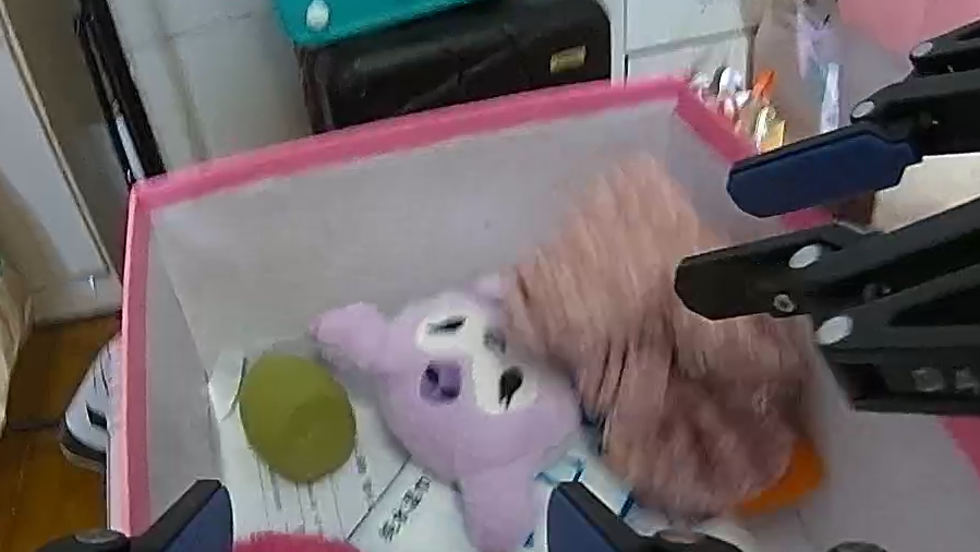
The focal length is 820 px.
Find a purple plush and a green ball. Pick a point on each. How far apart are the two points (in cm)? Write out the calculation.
Purple plush: pixel (476, 400), depth: about 26.4 cm
Green ball: pixel (297, 417), depth: about 28.6 cm
Gap in the image plane: about 6.2 cm
Depth gap = 28.6 - 26.4 = 2.2 cm
Straight-line distance = sqrt(gap in the image plane^2 + depth gap^2) = sqrt(6.2^2 + 2.2^2) = 6.6 cm
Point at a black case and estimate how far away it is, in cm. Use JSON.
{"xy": [455, 62], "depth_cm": 85.7}
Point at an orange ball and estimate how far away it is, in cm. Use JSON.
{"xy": [787, 488], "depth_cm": 24.0}
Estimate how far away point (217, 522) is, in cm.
14.0
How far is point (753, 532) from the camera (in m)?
0.25
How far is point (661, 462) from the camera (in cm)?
23.3
